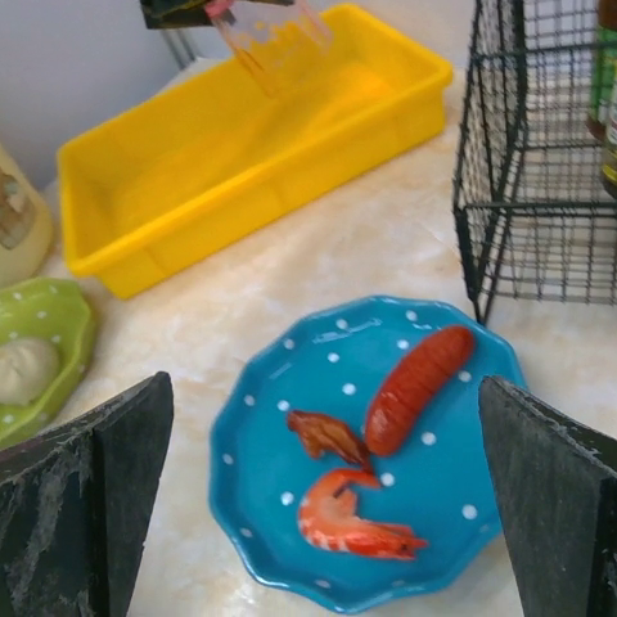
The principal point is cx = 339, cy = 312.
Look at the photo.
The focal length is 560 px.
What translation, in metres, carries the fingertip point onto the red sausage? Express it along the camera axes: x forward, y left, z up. (0.178, -0.054, -0.013)
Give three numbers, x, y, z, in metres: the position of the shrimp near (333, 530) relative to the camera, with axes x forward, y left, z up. (0.296, 0.003, -0.116)
